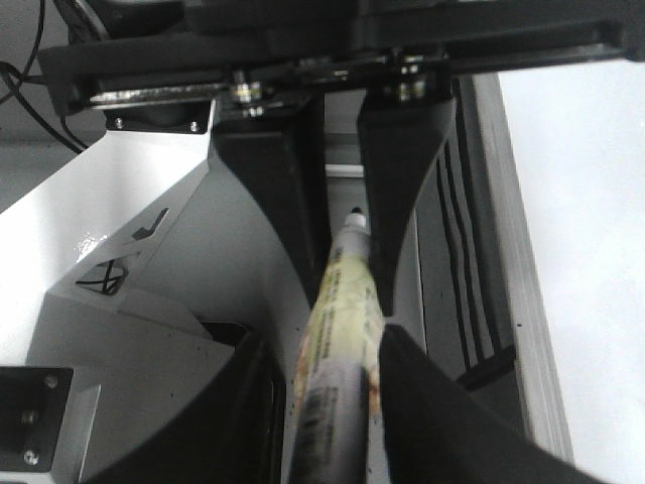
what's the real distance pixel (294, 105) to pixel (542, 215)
My estimate is 22.9cm.
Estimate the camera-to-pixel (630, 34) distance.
It's roughly 11.2cm from the lens.
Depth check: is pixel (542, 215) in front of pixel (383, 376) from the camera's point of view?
nope
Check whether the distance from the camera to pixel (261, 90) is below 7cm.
nope
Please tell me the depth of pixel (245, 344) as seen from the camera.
10.5cm.
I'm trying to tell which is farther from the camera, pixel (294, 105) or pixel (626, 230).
The more distant is pixel (626, 230).
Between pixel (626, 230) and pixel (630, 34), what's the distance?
Somewhere around 18.8cm.
